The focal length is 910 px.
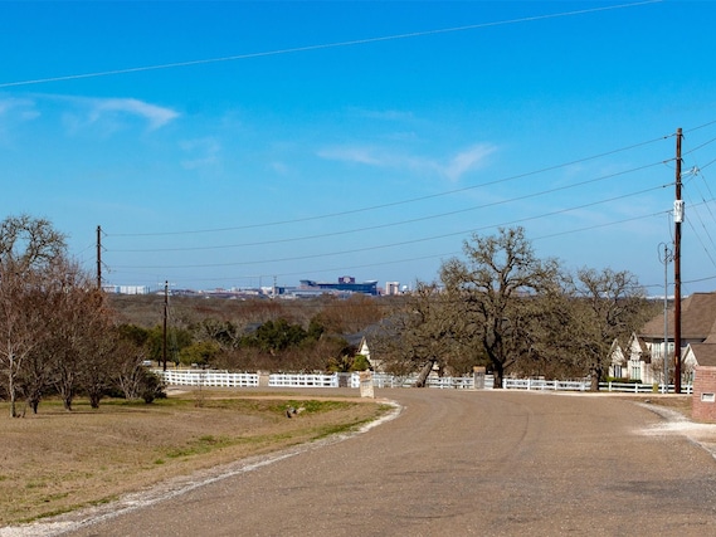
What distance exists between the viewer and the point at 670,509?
40.4ft

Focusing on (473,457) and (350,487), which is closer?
(350,487)

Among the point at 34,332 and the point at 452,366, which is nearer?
the point at 34,332

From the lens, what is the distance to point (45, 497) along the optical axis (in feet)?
51.4

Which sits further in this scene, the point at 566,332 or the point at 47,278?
the point at 566,332

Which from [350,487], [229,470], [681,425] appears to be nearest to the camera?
[350,487]

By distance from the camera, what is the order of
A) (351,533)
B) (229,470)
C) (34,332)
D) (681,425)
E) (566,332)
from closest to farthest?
(351,533) → (229,470) → (681,425) → (34,332) → (566,332)

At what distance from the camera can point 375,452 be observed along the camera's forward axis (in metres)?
19.8

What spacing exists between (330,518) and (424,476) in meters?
4.16

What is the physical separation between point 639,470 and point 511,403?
2131 cm

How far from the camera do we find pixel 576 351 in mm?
60126

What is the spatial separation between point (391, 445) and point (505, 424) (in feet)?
22.0

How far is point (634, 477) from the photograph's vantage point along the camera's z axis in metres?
15.4

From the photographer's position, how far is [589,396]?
140ft

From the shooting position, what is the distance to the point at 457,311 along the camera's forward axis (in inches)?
2391

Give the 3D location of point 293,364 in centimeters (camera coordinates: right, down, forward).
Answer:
(-562, 838, 7989)

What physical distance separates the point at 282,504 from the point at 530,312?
48290 millimetres

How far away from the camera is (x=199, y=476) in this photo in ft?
54.6

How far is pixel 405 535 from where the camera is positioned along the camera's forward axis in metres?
10.8

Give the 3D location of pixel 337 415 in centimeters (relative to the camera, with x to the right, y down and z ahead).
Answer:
(-80, 587, 3631)

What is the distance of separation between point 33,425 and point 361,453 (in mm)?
13017

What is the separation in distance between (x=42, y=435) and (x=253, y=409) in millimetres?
21537

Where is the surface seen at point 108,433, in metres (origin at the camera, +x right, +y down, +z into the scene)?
(-7.59, 5.03, 27.80)
